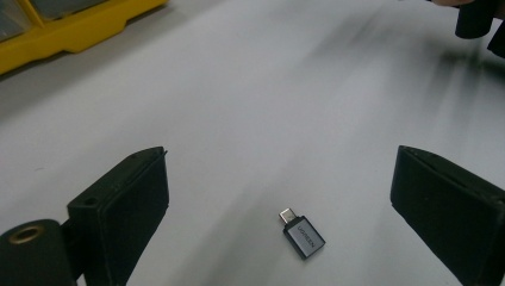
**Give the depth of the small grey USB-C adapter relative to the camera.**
138 millimeters

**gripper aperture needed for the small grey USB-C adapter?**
15 millimeters

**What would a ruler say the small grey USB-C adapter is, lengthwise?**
27 millimeters

